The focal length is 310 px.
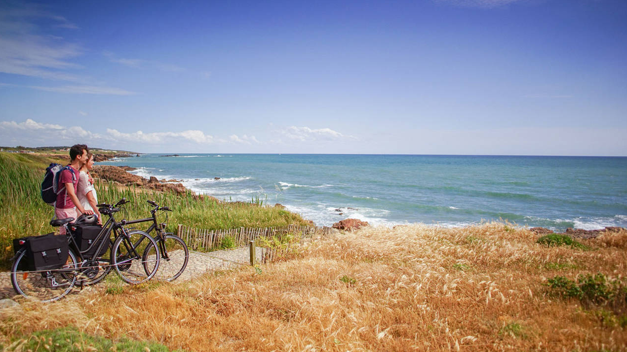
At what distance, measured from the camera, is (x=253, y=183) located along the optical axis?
44.6 metres

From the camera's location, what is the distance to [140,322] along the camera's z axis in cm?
430

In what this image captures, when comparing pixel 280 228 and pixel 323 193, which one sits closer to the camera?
pixel 280 228

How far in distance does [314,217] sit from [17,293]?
60.9 feet

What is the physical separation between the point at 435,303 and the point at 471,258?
12.9 feet

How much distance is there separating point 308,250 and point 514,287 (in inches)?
203

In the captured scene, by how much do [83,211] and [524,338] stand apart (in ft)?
23.5

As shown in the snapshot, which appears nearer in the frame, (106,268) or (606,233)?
(106,268)

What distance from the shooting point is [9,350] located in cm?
307

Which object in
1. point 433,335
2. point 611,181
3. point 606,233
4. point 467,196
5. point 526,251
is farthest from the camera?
point 611,181

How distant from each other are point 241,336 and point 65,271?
11.3 feet

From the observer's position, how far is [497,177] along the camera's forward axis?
184 ft

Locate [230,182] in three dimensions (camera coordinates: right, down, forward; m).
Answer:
(-11.91, 0.99, 44.51)

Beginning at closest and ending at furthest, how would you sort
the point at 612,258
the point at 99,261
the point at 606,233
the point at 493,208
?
the point at 99,261
the point at 612,258
the point at 606,233
the point at 493,208

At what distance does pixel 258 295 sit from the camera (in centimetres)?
554

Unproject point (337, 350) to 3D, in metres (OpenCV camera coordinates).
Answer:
(0.30, 2.18, 3.85)

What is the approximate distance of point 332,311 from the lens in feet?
15.9

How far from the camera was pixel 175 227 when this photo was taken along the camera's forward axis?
9.83 meters

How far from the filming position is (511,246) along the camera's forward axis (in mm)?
8934

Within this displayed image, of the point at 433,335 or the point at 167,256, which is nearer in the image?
the point at 433,335

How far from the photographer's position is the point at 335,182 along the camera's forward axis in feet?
155

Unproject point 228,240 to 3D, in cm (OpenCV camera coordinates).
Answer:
(-266, 203, 972)

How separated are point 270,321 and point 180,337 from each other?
1228 millimetres
